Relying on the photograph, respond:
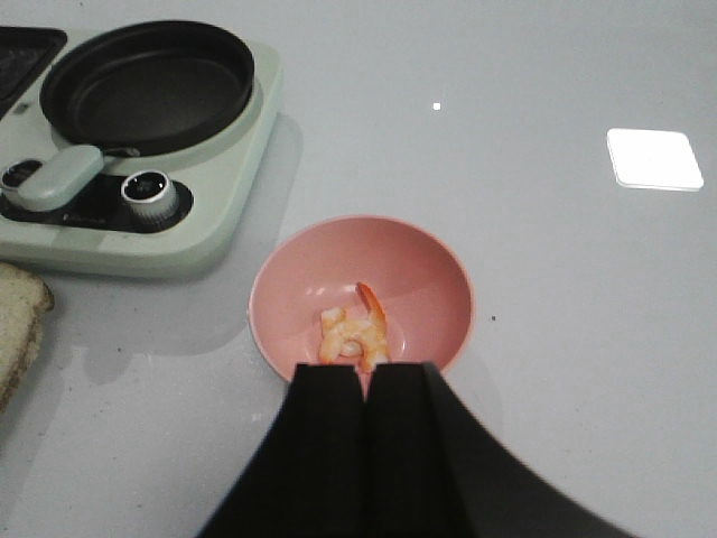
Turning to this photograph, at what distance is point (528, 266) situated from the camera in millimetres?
418

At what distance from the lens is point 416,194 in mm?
466

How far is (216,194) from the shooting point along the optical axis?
385 mm

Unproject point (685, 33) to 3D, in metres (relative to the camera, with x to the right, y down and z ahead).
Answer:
(0.365, -0.247, 0.615)

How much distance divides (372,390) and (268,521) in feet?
0.121

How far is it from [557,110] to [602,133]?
4.8cm

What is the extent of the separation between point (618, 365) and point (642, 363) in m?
0.016

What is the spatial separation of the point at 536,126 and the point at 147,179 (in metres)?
0.349

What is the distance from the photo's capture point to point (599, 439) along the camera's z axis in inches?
13.26

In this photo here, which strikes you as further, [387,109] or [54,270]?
[387,109]

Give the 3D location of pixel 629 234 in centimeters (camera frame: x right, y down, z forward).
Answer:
(21.5, -1.7, 43.6)

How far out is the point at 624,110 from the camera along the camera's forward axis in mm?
531

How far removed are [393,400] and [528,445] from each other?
27.1 cm

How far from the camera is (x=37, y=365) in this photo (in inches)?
14.68

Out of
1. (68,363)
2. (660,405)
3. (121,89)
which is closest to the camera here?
(660,405)

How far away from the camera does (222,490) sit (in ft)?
1.058

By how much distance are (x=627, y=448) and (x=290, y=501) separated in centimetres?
32.3

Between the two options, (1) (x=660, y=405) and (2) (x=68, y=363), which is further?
(2) (x=68, y=363)

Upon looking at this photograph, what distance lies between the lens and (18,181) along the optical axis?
0.367 metres

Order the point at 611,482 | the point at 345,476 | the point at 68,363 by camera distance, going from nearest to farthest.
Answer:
the point at 345,476 → the point at 611,482 → the point at 68,363

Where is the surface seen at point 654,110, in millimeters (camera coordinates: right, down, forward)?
(286, -139, 530)

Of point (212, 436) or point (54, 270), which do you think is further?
point (54, 270)

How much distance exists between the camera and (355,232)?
37.7 cm
